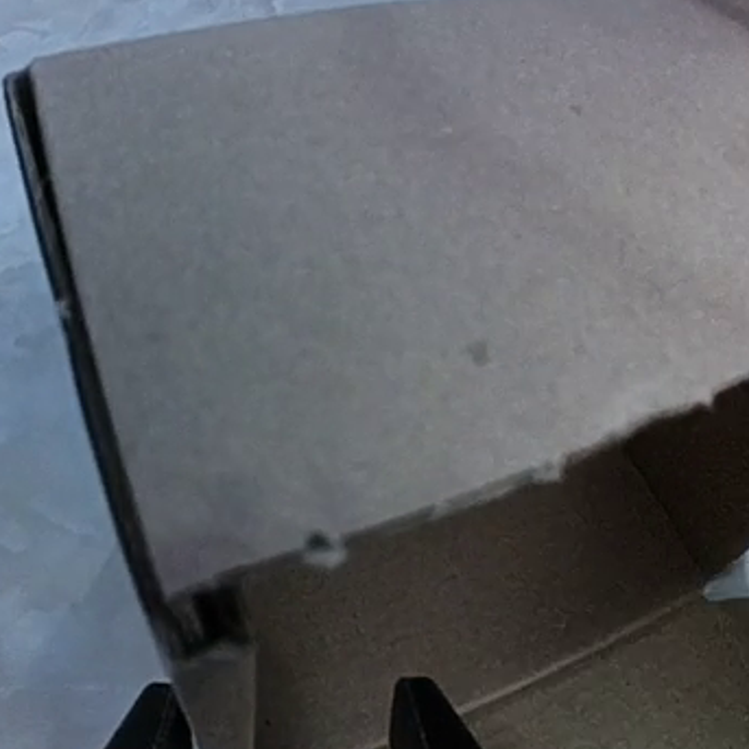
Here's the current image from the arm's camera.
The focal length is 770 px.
Measured sideways from the fingers, the position of the box near <686, 361> is 3.3 cm right.
The up/down move of the end effector in its own frame that lines it up with the box near <686, 361> is 5.9 cm up.
